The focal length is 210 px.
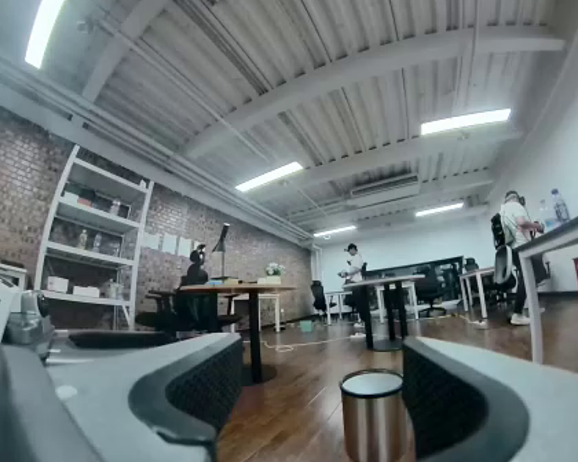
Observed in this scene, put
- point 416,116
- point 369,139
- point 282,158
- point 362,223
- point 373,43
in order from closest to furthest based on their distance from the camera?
point 373,43
point 416,116
point 369,139
point 282,158
point 362,223

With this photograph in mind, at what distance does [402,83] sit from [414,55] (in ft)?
2.128

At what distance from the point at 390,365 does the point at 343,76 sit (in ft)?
8.896

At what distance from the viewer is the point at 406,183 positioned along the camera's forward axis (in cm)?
355.2

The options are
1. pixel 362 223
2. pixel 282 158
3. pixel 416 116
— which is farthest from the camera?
pixel 362 223

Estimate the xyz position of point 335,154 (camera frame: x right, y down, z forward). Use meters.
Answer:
(0.772, -1.328, 3.397)

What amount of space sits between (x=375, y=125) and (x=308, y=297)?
5.163 m

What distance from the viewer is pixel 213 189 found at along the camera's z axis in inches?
134.24

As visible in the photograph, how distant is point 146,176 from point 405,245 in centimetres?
580.6

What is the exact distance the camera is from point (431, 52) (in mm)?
1337

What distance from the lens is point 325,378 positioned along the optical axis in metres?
1.322

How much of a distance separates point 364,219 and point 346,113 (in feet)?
11.713

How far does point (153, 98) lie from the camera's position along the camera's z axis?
2207 mm

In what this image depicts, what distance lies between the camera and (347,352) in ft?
6.357

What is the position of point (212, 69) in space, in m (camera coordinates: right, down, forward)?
(-0.907, -1.785, 1.962)

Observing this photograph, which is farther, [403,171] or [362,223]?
[362,223]

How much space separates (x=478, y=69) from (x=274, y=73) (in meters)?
2.526

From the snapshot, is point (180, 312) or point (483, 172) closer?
point (180, 312)

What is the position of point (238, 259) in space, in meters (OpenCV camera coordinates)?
(-1.003, 0.556, 4.113)

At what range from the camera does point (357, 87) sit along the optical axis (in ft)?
7.128

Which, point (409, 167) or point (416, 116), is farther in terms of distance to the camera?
point (409, 167)

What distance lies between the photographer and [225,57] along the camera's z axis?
1.835m

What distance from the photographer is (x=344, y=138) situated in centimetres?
301.3
